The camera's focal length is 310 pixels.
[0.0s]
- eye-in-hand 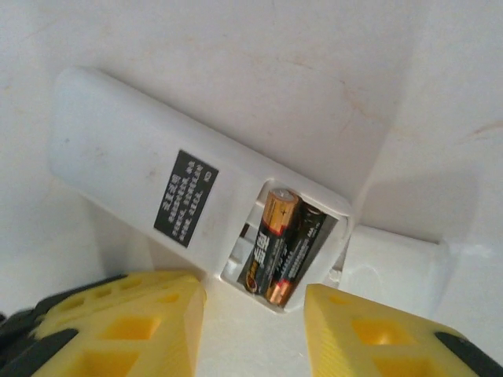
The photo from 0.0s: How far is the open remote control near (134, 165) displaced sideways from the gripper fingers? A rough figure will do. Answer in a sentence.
The sideways correction needed to align the end effector with the open remote control near (134, 165) is 2 inches left.
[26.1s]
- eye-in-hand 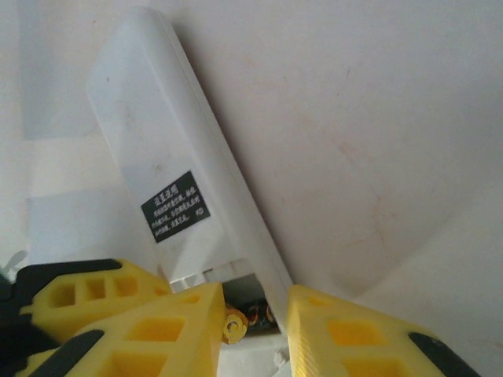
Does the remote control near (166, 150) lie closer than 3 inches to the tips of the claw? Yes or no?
Yes
